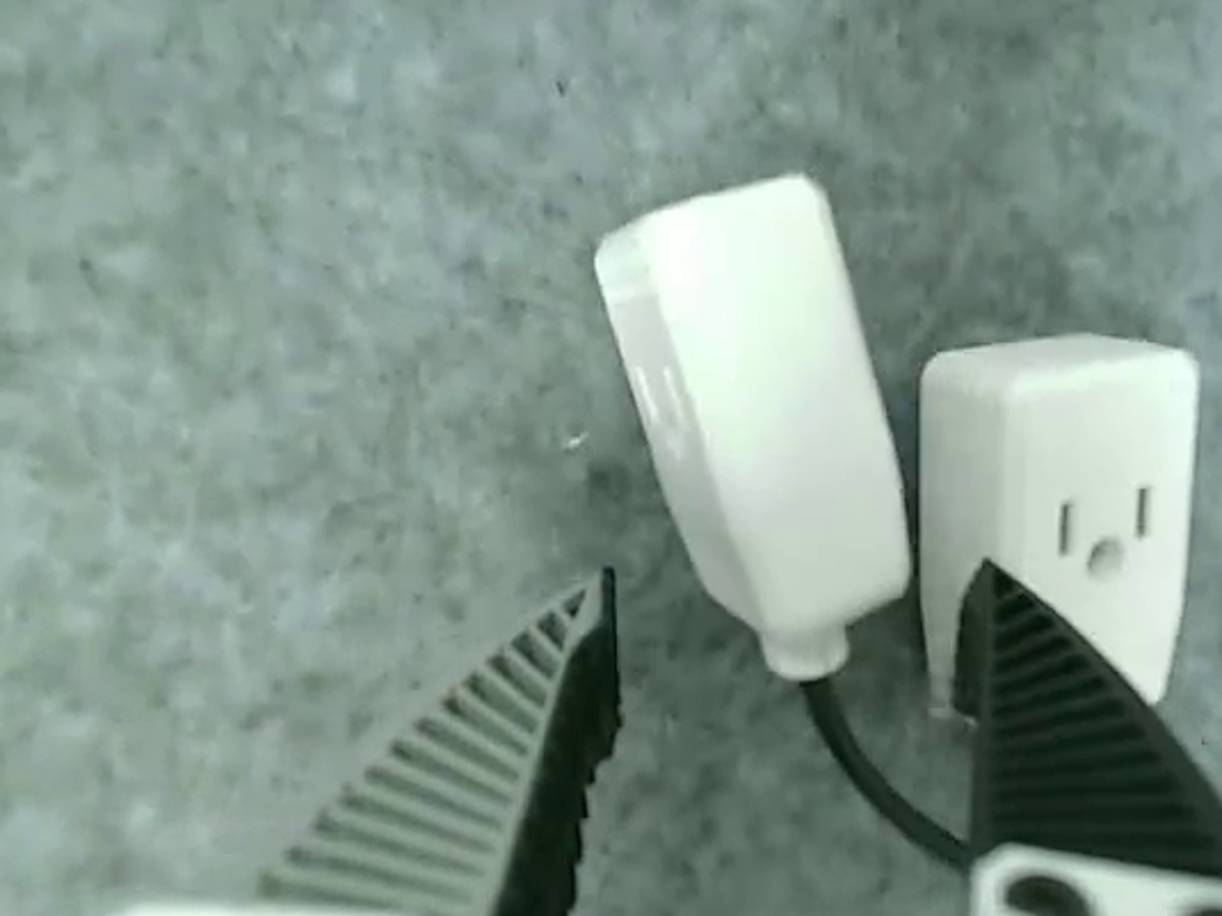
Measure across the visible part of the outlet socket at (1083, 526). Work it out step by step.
Actual size ≈ 3.4 cm
Edges: (921, 526), (1188, 526)
Apparent size = 1188 - 921 = 267 px
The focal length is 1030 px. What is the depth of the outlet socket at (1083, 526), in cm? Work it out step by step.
Distance from the camera = focal length · actual size / apparent size = 1030 · 3.4 / 267 = 13.1 cm
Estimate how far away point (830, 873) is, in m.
0.147
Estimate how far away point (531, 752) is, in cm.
9.2
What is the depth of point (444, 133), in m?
0.128
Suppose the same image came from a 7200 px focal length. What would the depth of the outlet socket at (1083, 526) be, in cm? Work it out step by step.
Distance from the camera = focal length · actual size / apparent size = 7200 · 3.4 / 267 = 91.7 cm
